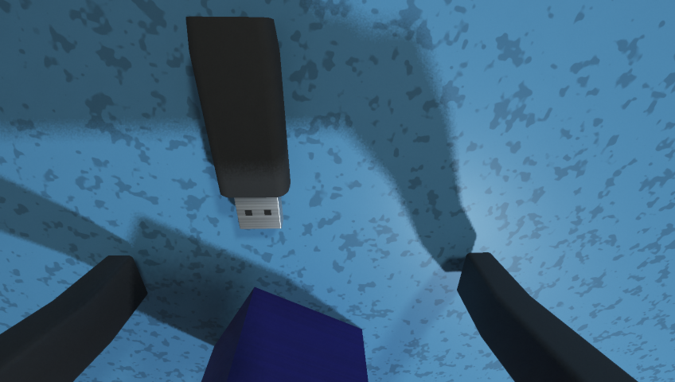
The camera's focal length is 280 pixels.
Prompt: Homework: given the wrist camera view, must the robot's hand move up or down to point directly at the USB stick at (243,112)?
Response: up

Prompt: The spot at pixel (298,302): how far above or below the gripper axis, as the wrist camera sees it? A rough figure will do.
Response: 0.02 meters down

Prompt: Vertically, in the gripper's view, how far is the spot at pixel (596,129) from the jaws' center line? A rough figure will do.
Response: 0.05 meters up

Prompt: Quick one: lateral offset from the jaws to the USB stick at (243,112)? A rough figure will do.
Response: 0.01 meters left

